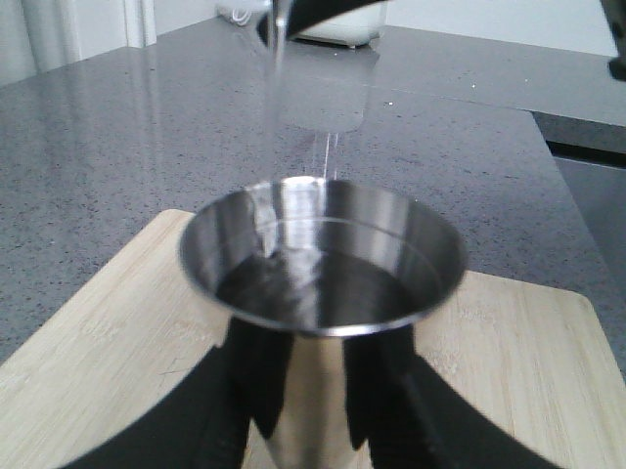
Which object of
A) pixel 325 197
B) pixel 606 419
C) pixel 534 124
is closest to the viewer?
pixel 325 197

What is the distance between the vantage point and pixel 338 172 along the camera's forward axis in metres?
0.46

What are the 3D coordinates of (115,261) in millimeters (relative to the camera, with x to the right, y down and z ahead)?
(-114, 27, 279)

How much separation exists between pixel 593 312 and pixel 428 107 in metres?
0.44

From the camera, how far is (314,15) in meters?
0.10

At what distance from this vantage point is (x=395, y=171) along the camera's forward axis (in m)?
0.48

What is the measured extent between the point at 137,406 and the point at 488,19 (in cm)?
127.0

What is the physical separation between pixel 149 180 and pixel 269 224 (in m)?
0.33

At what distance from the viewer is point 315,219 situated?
4.15 inches

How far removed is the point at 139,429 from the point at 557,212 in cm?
44.1

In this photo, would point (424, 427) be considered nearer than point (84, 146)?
Yes

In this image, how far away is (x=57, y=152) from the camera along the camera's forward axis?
0.43 metres

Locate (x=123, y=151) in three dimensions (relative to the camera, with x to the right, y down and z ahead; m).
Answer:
(-0.175, -0.058, 0.447)

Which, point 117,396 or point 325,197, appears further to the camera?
point 117,396

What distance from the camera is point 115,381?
209mm

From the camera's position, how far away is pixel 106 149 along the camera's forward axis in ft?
1.47

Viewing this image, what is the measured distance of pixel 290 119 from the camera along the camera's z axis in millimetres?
575

